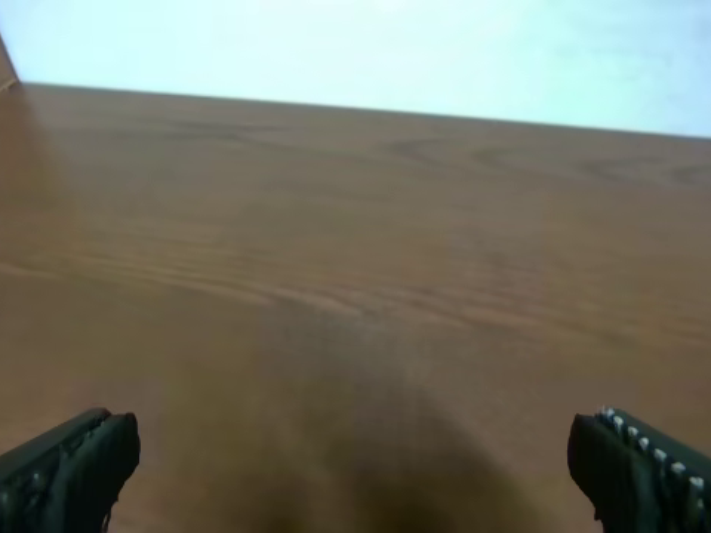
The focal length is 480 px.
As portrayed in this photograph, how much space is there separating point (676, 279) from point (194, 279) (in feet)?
1.188

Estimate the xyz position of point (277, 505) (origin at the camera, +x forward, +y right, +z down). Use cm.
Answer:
(22.9, -3.7, 11.4)

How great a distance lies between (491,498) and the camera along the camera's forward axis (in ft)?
0.768

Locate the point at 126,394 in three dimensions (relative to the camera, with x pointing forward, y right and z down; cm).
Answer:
(27.4, -13.1, 7.3)

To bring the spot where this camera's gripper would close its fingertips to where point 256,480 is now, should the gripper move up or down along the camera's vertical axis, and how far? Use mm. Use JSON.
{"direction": "down", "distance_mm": 72}

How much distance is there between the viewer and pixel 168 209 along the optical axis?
16.43 inches

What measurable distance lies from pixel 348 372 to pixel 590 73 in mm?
456

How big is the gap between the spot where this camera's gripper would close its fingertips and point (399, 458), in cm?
16.9

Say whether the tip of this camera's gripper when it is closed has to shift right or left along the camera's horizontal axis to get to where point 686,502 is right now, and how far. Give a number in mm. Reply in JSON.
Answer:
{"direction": "right", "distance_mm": 45}

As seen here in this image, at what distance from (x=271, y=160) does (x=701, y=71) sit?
472 millimetres

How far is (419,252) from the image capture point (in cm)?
38.0

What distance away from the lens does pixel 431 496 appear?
0.234 m

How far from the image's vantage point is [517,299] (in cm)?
34.2

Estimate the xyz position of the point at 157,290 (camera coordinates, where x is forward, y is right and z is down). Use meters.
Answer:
(0.340, -0.140, 0.017)

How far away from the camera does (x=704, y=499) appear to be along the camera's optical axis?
0.206 feet

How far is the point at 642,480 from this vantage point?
0.237ft

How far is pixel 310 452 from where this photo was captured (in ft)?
0.823

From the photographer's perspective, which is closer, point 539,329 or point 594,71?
point 539,329

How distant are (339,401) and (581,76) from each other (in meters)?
0.470

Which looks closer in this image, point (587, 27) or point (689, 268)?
point (689, 268)

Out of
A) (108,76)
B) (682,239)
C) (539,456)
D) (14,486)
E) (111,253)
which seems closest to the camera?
(14,486)

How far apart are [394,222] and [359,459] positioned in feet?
0.702

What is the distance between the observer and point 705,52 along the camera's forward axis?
50.3cm

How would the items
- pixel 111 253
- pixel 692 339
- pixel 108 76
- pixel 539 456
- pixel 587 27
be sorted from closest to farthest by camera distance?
pixel 539 456 → pixel 692 339 → pixel 111 253 → pixel 587 27 → pixel 108 76

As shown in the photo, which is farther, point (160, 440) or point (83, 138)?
point (83, 138)

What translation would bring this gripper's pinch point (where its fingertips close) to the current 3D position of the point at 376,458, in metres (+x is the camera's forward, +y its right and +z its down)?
(0.154, 0.012, 0.066)

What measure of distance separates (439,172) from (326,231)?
0.149 metres
